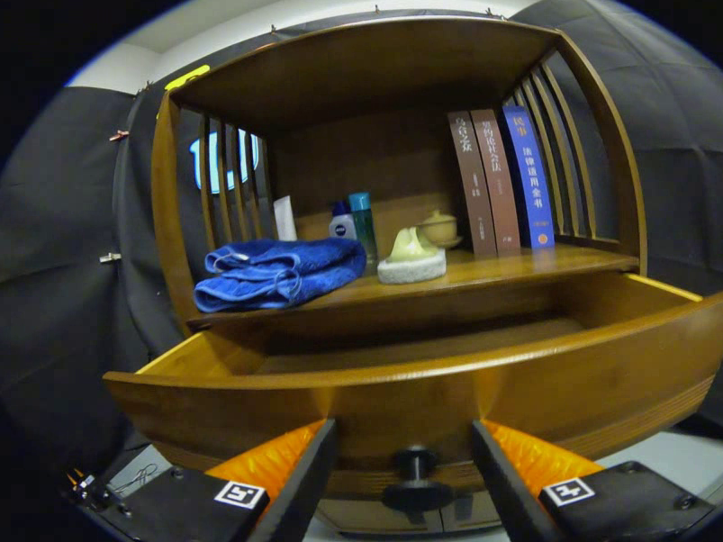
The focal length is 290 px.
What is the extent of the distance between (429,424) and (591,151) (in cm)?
100.6

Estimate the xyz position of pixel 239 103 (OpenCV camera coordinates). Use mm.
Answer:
(-220, -331, 394)

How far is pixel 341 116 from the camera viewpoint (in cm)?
55.8

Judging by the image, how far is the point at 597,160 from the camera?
64.6 centimetres

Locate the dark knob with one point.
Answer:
(415, 477)

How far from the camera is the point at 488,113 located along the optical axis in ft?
1.230

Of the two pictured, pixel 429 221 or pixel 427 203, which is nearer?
pixel 429 221

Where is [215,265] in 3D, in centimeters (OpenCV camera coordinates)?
(-18.7, -1.3, 34.6)

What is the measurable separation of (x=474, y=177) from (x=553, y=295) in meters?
0.237

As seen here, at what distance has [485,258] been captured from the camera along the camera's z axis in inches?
14.14

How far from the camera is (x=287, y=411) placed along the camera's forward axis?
0.435 ft

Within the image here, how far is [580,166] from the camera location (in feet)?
0.955

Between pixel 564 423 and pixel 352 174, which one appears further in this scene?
pixel 352 174

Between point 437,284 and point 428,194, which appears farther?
point 428,194

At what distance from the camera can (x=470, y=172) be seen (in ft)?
1.306

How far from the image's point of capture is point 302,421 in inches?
5.20

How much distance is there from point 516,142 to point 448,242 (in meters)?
0.226

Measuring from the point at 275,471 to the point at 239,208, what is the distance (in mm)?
489

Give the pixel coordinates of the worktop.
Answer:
(508, 267)
